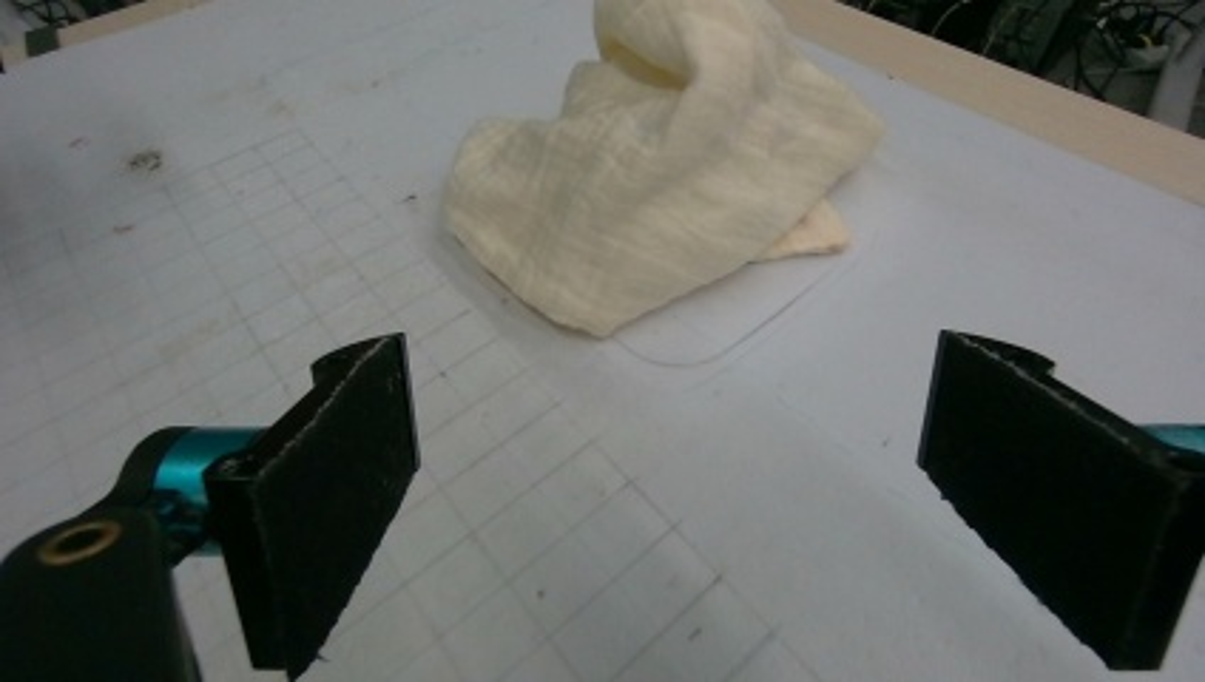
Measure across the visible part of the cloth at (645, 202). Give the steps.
True span ≈ 14.1 cm
Edges: (541, 314), (792, 46)
Span in pixels = √((792 - 541)² + (314 - 46)²) = 367 px
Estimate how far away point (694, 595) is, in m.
0.174
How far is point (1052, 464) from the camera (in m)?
0.075
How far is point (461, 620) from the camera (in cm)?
17.3
